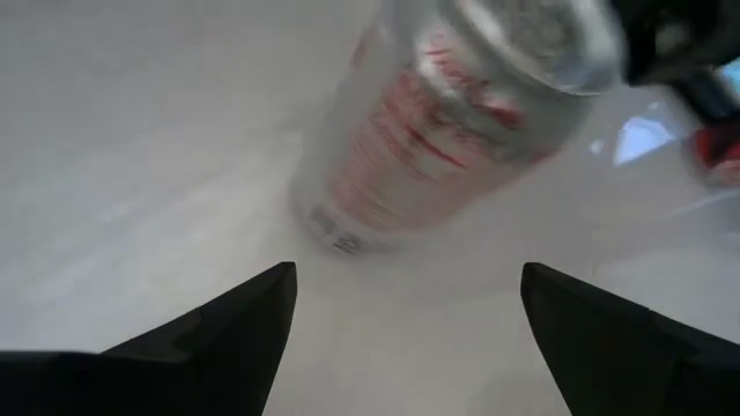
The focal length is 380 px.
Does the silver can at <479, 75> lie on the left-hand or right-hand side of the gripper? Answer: right
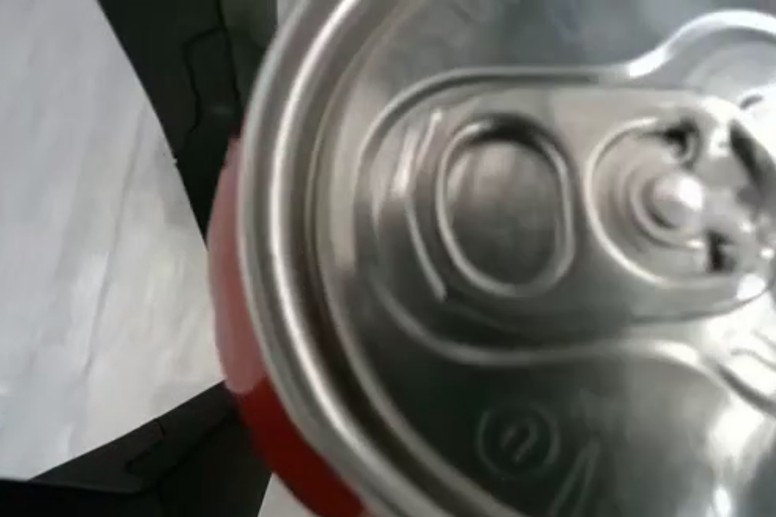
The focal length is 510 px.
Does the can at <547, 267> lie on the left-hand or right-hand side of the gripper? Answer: right
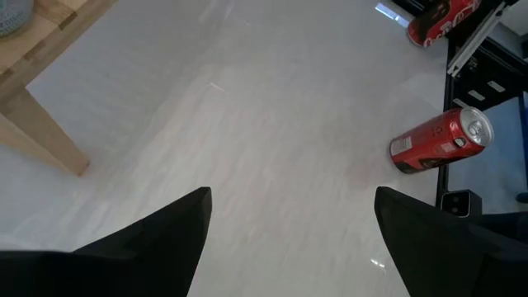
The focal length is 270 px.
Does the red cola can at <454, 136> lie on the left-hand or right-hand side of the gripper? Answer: right
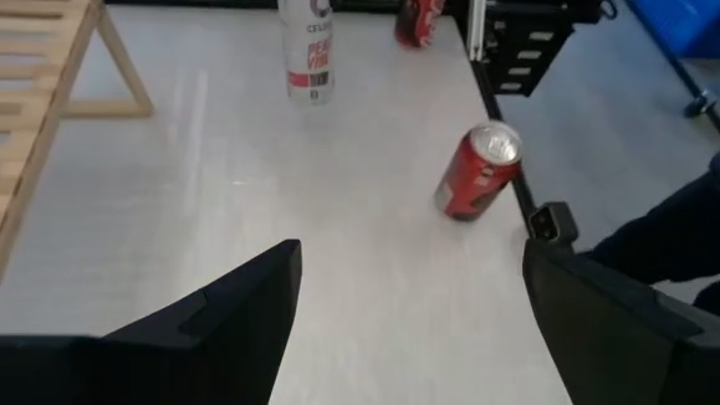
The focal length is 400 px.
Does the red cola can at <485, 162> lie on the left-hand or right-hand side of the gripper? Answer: right
